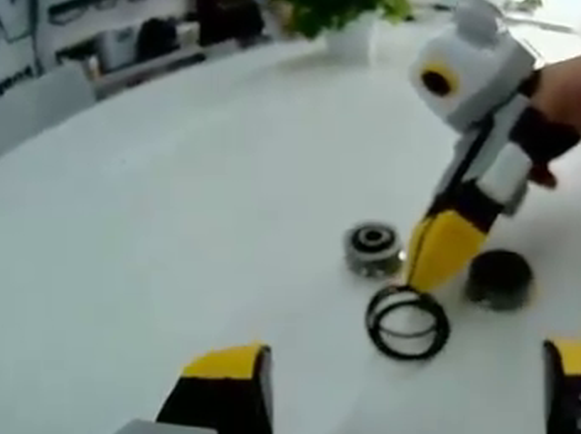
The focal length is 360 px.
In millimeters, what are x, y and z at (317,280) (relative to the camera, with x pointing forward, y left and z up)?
(246, -17, -43)

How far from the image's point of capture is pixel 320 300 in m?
0.231

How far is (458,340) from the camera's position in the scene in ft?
0.593

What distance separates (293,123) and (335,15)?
1.419 feet

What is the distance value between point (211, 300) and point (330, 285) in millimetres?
86

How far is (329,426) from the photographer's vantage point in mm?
159

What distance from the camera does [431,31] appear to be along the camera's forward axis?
129.7cm

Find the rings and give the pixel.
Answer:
[406,325]

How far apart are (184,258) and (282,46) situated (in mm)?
1160

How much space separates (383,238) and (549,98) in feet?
0.494

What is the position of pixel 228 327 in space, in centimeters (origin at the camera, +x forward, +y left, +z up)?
(22.6, 4.4, -7.1)

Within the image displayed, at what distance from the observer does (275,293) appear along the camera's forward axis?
244 millimetres

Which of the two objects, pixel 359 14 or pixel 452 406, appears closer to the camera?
pixel 452 406

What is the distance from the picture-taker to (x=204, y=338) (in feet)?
0.724

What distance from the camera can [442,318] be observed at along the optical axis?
193 mm

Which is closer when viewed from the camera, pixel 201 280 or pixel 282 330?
pixel 282 330

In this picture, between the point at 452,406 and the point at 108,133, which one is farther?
the point at 108,133

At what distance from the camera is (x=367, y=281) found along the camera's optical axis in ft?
0.772
